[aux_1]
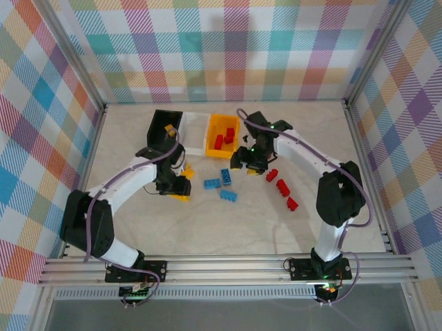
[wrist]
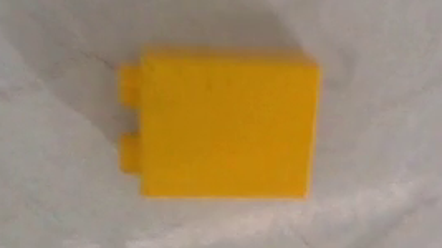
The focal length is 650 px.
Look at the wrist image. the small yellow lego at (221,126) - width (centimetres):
4
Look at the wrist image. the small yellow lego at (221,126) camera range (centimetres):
14
